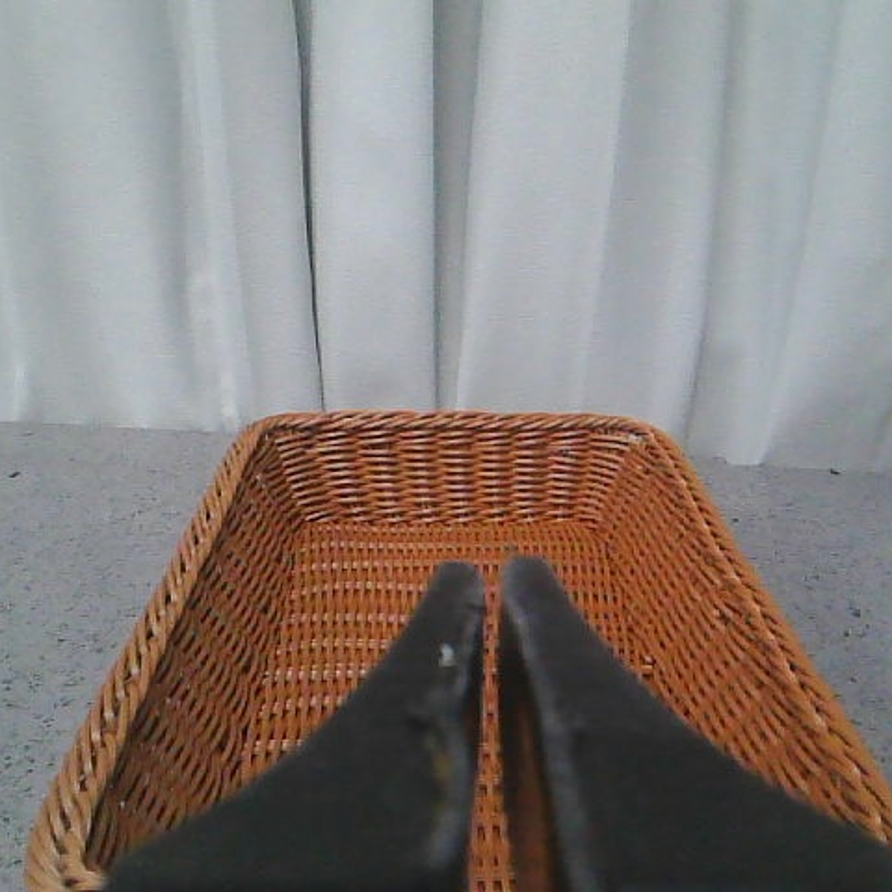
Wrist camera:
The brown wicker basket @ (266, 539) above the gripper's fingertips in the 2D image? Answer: Yes.
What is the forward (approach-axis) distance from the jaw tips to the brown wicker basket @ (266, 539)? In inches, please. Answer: 12.2in.
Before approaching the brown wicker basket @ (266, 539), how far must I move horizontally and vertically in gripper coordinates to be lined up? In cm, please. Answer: Left by 10.7cm and down by 14.9cm.
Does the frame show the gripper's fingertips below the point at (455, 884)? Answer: No.
